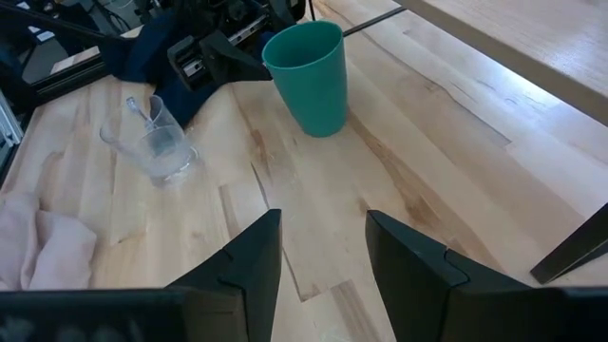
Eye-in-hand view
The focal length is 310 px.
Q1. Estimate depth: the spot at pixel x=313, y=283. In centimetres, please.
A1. The spot at pixel x=313, y=283 sits about 25.6 cm away.

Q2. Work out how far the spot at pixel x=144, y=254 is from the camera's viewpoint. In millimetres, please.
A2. About 315 mm from the camera.

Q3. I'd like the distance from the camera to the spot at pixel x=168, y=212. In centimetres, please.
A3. 34.2 cm.

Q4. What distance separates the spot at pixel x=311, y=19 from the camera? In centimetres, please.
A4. Estimated at 52.8 cm.

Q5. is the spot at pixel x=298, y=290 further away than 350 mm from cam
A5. Nope

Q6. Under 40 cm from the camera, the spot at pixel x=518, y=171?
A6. Yep

